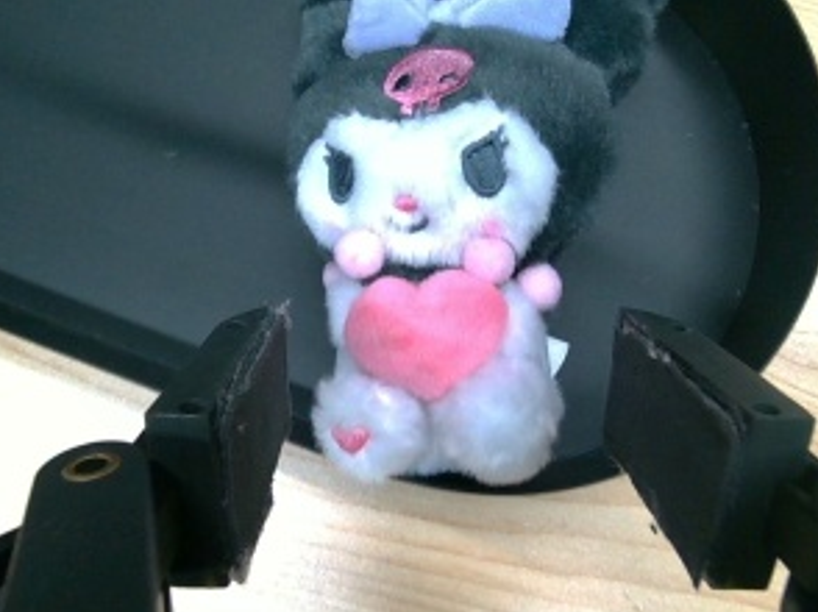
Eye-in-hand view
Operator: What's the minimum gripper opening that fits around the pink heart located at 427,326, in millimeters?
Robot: 27 millimeters
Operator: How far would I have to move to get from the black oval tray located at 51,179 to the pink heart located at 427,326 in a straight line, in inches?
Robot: Estimated: 5.1 inches.
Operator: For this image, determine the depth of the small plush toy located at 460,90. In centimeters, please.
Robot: 12.1 centimeters, roughly.
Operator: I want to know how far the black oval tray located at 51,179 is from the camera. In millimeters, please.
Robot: Somewhere near 174 millimeters.
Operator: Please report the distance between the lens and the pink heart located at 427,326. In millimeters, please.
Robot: Estimated at 113 millimeters.
